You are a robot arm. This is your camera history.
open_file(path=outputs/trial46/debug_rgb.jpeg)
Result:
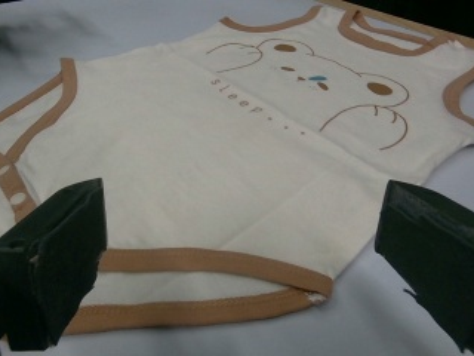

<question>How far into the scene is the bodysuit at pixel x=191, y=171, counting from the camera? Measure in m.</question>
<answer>~0.205 m</answer>
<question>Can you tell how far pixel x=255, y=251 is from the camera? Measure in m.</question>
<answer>~0.166 m</answer>
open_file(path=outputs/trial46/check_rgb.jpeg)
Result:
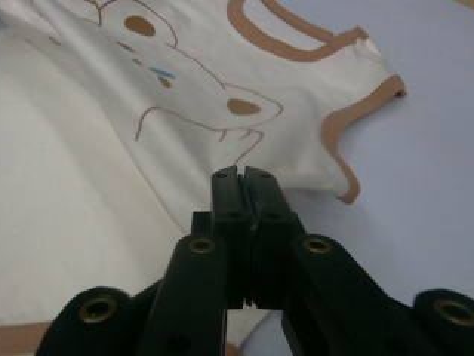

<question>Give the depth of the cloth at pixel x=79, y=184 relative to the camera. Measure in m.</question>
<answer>~0.180 m</answer>
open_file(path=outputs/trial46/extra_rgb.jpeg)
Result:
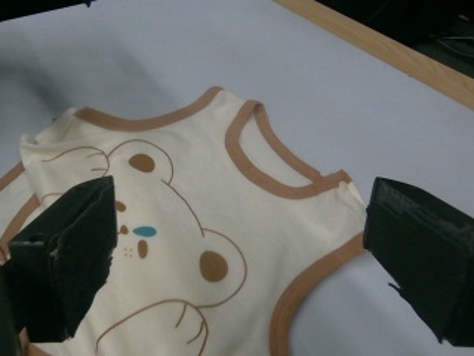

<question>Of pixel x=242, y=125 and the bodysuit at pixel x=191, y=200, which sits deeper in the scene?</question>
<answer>Pixel x=242, y=125</answer>
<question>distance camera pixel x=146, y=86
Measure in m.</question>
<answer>~0.348 m</answer>
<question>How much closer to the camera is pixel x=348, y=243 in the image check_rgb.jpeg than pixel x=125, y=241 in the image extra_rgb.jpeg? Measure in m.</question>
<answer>0.051 m</answer>
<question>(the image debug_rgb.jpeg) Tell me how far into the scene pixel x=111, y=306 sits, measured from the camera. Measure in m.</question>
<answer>~0.139 m</answer>
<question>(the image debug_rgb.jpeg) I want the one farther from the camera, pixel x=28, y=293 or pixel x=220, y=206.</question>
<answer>Pixel x=220, y=206</answer>
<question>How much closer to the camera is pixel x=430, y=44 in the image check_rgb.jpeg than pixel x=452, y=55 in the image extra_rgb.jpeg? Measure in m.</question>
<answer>1.402 m</answer>
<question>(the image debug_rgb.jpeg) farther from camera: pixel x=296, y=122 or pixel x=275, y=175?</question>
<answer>Pixel x=296, y=122</answer>
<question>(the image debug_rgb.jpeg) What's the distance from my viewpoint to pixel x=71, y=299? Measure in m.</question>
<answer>~0.070 m</answer>
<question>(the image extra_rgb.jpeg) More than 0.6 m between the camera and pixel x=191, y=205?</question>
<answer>No</answer>
